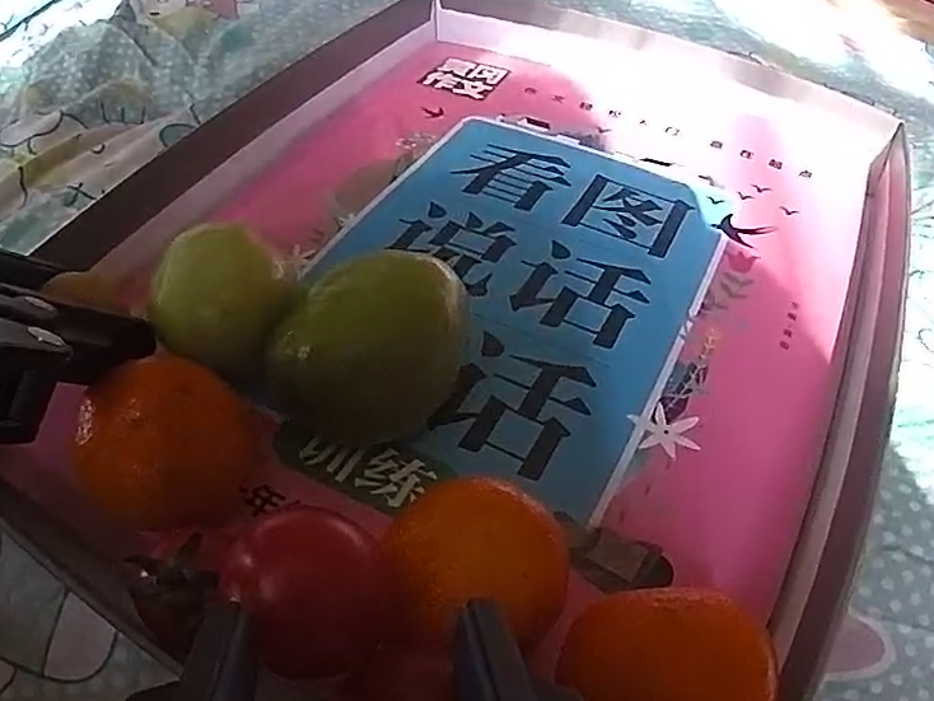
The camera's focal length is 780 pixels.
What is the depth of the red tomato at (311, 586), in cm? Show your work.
Real size ≈ 3.0 cm
Edges: (271, 514), (356, 667)
Size in pixels = √((356 − 271)² + (667 − 514)²) = 175 px
Distance from the camera = focal length × real size ÷ size in pixels = 780 × 3.0 ÷ 175 = 13.4 cm
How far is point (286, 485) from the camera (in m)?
0.191
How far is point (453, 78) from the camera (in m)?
0.317
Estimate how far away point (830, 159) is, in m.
0.262
